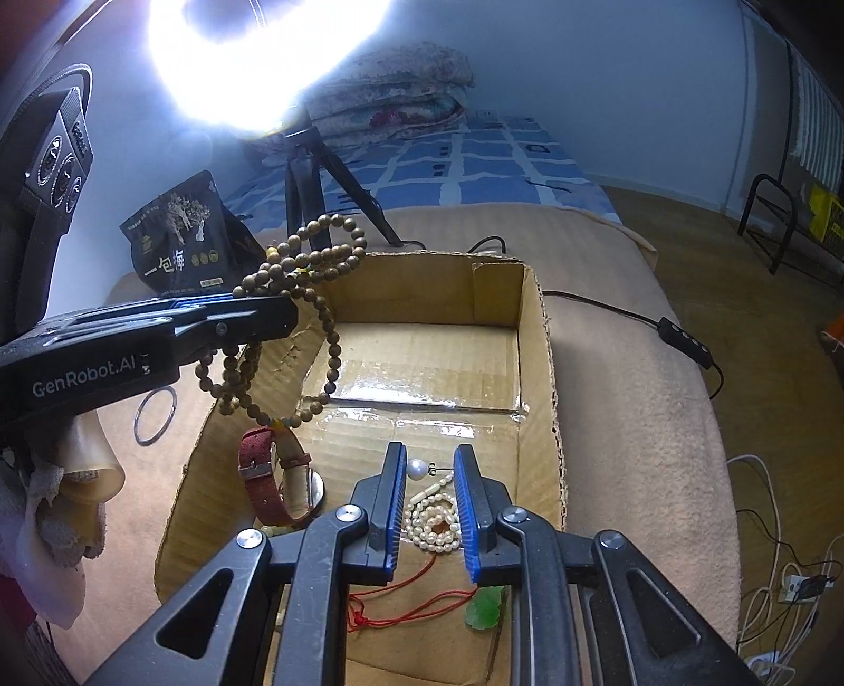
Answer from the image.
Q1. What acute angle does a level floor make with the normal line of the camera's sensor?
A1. 46°

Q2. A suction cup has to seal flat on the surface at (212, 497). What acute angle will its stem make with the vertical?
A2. 78°

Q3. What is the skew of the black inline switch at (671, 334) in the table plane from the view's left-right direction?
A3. 29°

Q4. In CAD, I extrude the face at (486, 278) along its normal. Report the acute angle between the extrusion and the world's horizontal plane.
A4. 5°

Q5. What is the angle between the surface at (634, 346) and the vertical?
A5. 90°

